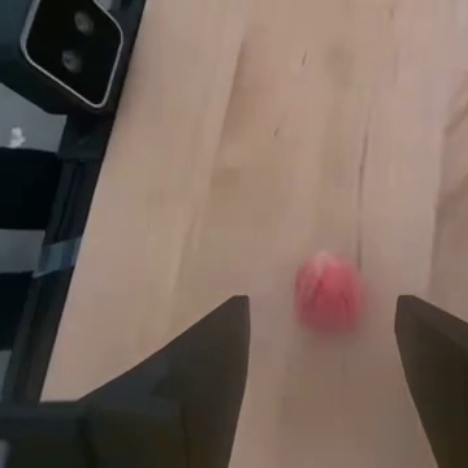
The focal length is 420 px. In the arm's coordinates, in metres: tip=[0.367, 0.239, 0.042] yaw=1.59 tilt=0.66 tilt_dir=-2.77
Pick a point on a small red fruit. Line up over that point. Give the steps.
Small red fruit: pixel (328, 281)
Going straight down, the gripper lands at: (351, 318)
Offset right in the picture ~ -0.007 m
Offset up in the picture ~ 0.012 m
Picture right, in the arm's axes = (cos(yaw), sin(yaw)) = (cos(1.59), sin(1.59)) = (-0.019, 1.000)
Picture up, in the arm's axes = (-sin(yaw), cos(yaw)) = (-1.000, -0.019)
Move = offset right * picture right + offset up * picture up = -0.007 * (-0.019, 1.000) + 0.012 * (-1.000, -0.019) = (-0.012, -0.007) m
New position = tip + move = (0.367, 0.239) + (-0.012, -0.007) = (0.355, 0.232) m
Length of the move = sqrt((-0.012)**2 + (-0.007)**2) = 0.014 m
Lined up before the move (within 0.02 m)? 0.014 < 0.02, so yes
